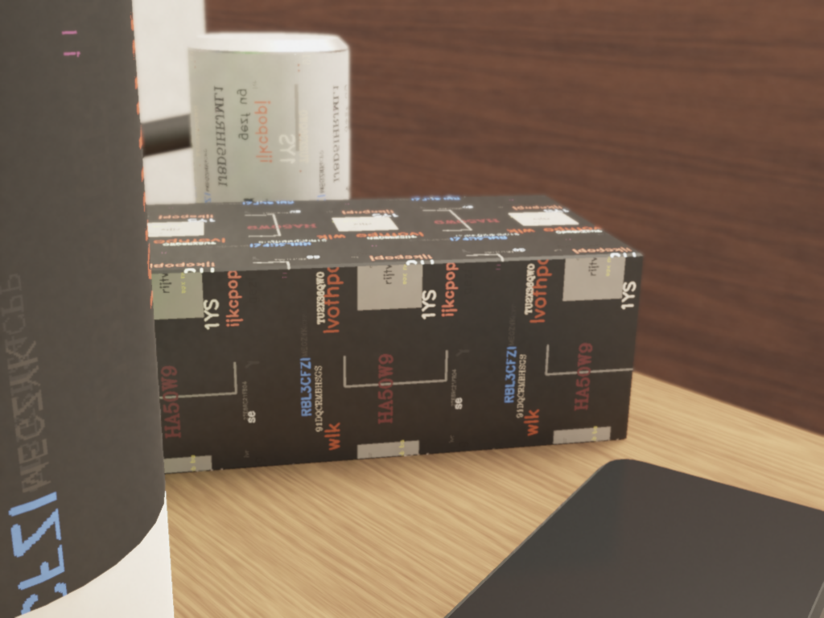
1. How far does the box @ [387, 328] lie from the point of view of this shot? Reply in plain English.
The depth of the box @ [387, 328] is 29.6 cm.
2. Is point [690, 245] nearer to the camera than point [591, 319], or the other way round? Reply in plain English.
Comparing how far point [591, 319] and point [690, 245] are from the camera, the nearer is point [591, 319].
3. How far away does point [107, 203] sit from the point where this was shot? Reply in plain English.
In camera coordinates, point [107, 203] has a depth of 16.4 cm.
4. Can you measure point [107, 203] to the box @ [387, 328]? Reply in plain English.
From point [107, 203] to the box @ [387, 328] it is 14.1 cm.
